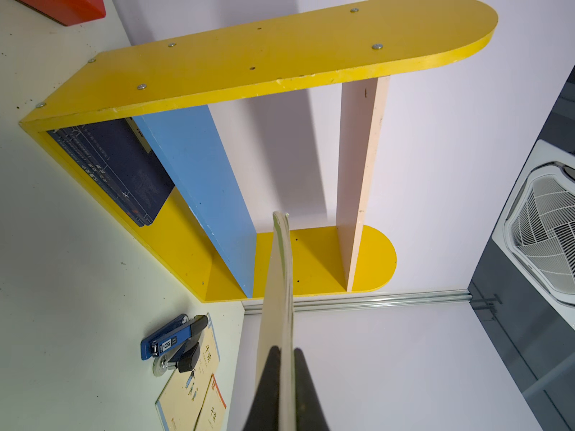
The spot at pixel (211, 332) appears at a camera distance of 28.5 in.
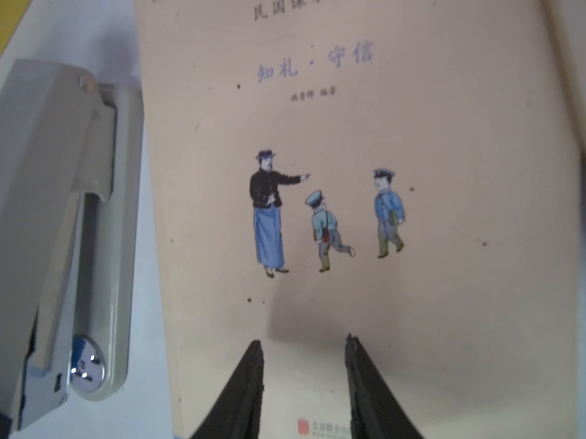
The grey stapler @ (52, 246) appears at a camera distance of 4.0 in.
